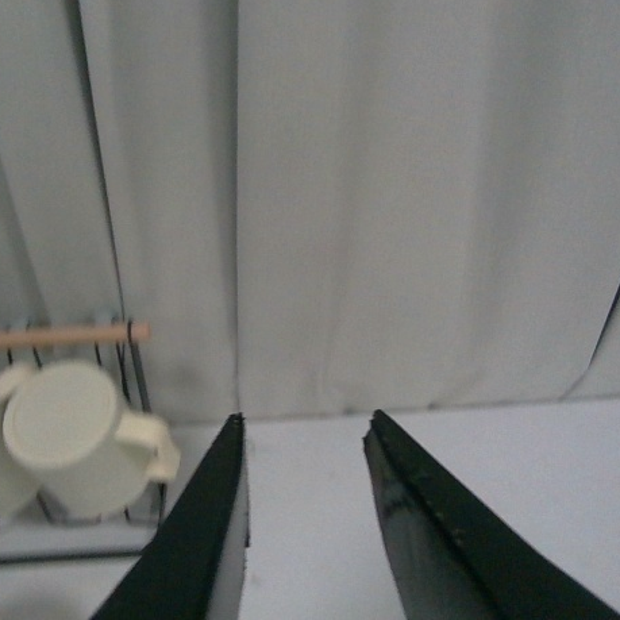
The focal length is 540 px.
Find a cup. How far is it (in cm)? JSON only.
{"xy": [106, 458], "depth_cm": 33.8}
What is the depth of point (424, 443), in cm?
52.0
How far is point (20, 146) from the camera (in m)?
0.368
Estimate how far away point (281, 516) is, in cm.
45.2
